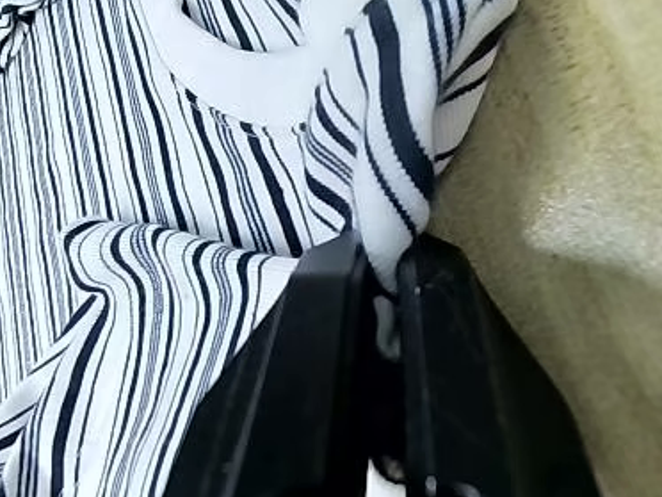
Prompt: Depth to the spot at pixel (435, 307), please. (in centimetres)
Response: 6.8

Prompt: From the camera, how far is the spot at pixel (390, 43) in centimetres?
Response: 7.7

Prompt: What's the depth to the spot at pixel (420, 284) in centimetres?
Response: 7.1

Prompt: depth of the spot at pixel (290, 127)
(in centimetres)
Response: 12.1

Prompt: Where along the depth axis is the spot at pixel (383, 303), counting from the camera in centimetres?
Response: 7.9

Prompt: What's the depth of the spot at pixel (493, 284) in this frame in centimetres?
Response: 8.9

